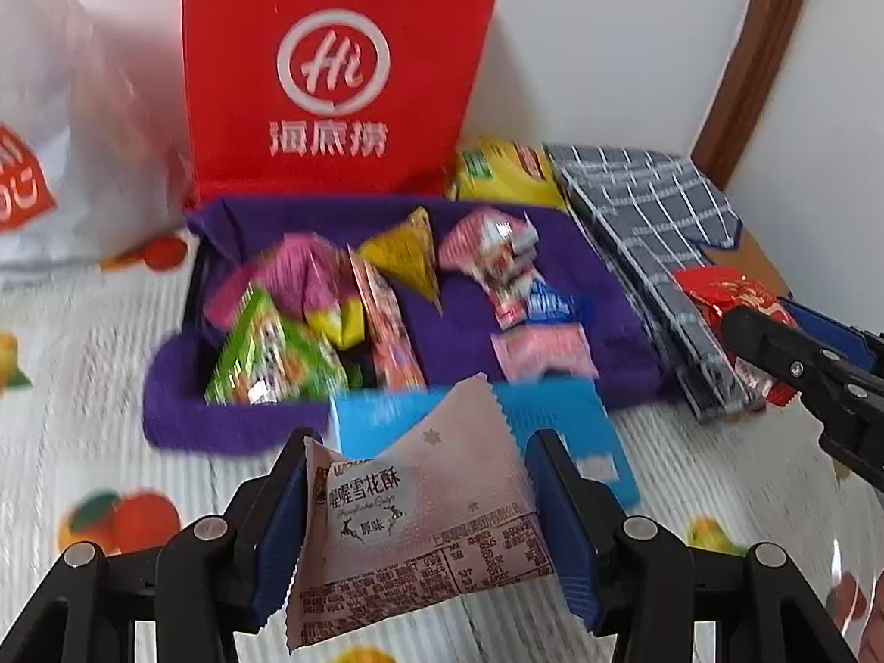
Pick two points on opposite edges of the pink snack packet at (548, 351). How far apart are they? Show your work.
Physical span ~ 6.8 cm
Edges: (496, 354), (589, 350)
Apparent span = sqrt((589 - 496)**2 + (354 - 350)**2) = 93 px
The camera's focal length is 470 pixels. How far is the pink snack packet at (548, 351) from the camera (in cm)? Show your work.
Depth = focal length * physical span / apparent span = 470 * 6.8 / 93 = 34.4 cm
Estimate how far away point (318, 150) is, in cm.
35.7
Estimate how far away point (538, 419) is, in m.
0.237
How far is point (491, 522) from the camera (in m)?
0.097
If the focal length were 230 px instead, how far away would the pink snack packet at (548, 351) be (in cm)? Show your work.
Depth = focal length * physical span / apparent span = 230 * 6.8 / 93 = 16.8 cm
